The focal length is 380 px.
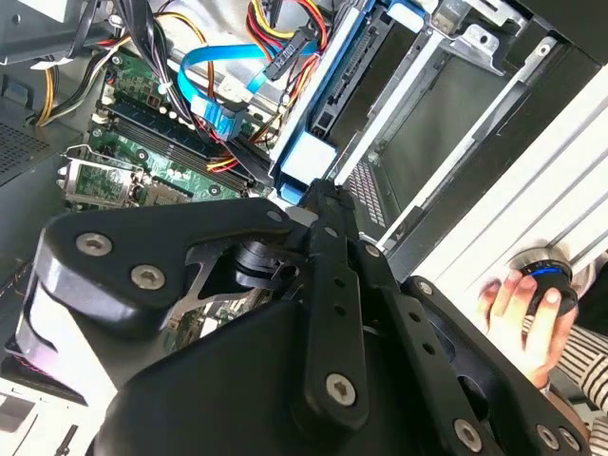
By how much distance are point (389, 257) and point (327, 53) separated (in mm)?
116

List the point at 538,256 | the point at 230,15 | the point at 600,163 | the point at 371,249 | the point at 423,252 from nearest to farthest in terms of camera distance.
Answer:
the point at 371,249
the point at 423,252
the point at 230,15
the point at 600,163
the point at 538,256

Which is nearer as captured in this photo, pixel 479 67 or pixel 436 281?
pixel 479 67

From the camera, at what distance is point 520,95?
17.3 centimetres

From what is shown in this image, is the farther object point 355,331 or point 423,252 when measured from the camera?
point 423,252

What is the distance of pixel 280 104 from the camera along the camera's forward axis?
0.268 meters

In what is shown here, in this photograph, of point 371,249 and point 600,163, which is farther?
point 600,163

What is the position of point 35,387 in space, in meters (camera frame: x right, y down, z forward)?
(-0.221, 0.133, 0.308)

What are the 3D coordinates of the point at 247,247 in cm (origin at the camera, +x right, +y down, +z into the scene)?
(-1.5, 0.6, 10.7)

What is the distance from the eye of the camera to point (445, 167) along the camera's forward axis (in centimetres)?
19.5

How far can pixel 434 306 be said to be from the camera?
0.111 m

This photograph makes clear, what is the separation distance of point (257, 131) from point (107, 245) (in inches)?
9.29

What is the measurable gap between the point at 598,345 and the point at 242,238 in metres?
0.792

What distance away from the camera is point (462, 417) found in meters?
0.069

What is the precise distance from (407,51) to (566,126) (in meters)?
0.261

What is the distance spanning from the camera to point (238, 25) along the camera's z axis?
31.3cm

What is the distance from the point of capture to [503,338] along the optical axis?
413mm

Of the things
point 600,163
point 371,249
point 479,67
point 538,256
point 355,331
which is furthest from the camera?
point 538,256

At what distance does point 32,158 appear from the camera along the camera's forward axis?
30.3cm

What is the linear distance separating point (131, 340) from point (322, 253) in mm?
55

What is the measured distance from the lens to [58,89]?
0.332 m

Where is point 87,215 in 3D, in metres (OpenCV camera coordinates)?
(-0.044, -0.002, 0.076)

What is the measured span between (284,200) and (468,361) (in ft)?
0.466
